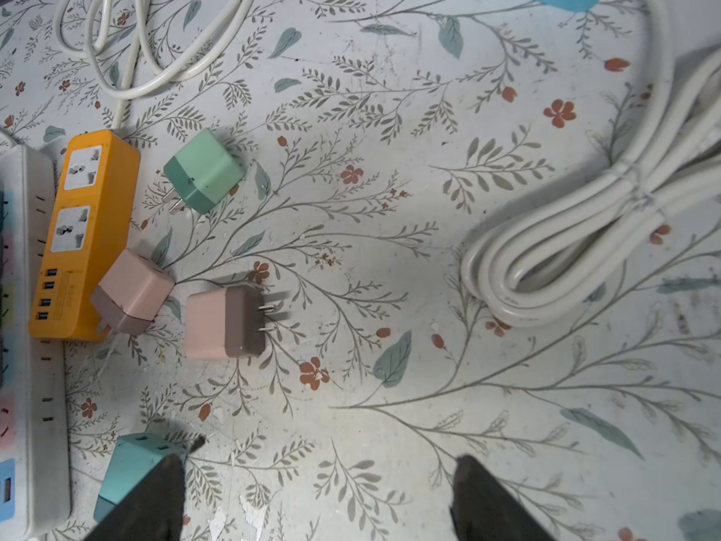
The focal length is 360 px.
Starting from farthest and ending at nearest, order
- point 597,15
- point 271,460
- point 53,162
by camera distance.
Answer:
point 53,162
point 597,15
point 271,460

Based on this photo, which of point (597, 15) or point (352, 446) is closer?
point (352, 446)

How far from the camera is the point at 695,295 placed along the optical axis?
0.636 feet

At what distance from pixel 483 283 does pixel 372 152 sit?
115 millimetres

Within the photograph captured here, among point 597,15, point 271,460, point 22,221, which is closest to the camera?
point 271,460

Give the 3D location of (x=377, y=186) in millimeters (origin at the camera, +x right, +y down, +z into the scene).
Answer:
(10, -53, 244)

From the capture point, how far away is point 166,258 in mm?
267

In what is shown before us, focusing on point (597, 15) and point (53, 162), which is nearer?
point (597, 15)

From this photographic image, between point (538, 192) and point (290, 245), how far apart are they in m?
0.157

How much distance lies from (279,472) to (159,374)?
0.110 m

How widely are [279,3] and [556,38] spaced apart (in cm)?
22.1

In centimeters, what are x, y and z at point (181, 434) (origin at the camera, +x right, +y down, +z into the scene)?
(-12.2, 10.4, 22.8)

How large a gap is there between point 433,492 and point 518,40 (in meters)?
0.265

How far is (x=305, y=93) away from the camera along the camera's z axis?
0.907ft

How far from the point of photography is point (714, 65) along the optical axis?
195 millimetres

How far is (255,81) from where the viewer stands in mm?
291

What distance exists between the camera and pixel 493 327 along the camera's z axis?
20.8 cm

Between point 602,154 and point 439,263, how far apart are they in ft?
0.351

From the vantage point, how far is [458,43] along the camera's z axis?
0.258m

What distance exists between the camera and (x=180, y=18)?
33.3cm

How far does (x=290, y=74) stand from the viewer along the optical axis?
284mm

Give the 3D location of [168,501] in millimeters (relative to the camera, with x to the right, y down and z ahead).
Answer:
(-47, 52, 81)

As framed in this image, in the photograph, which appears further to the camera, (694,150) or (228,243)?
(228,243)
